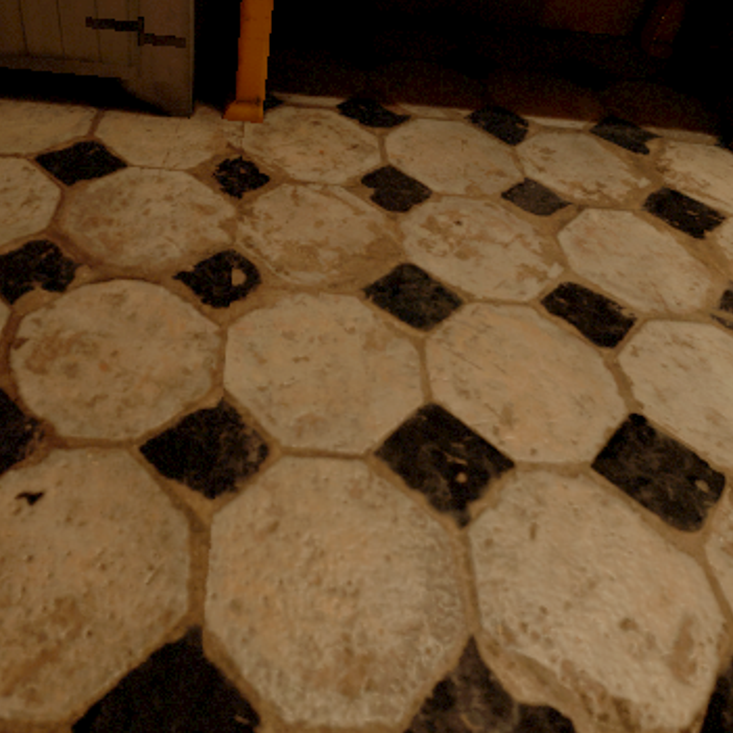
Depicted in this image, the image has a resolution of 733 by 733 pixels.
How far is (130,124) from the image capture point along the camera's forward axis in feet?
3.88

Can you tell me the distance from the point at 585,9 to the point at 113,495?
178cm

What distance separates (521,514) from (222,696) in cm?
38

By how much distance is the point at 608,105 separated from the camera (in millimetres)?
1566

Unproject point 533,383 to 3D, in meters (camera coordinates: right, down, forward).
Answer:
(0.22, 0.01, 0.96)

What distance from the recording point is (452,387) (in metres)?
0.93

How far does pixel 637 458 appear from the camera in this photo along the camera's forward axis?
3.02 feet

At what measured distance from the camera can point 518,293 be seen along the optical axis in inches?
42.5

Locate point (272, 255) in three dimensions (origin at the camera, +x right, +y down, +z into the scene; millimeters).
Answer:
(-151, -177, 1026)

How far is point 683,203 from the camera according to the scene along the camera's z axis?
1.34m

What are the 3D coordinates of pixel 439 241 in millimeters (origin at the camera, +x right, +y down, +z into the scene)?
(117, -216, 1126)

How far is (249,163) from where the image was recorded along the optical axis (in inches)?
46.1

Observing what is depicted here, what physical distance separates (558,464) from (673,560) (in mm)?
149

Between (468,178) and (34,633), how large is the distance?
39.7 inches

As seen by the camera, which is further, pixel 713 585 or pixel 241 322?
pixel 241 322

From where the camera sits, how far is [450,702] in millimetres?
691

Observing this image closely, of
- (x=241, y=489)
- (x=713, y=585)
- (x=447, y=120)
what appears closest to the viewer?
(x=241, y=489)

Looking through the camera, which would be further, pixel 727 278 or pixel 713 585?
pixel 727 278

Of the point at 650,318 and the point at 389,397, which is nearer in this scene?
the point at 389,397

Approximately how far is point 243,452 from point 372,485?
0.16 m

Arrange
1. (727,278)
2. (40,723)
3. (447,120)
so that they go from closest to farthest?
1. (40,723)
2. (727,278)
3. (447,120)

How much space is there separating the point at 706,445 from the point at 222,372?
0.63m

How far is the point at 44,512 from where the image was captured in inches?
27.8
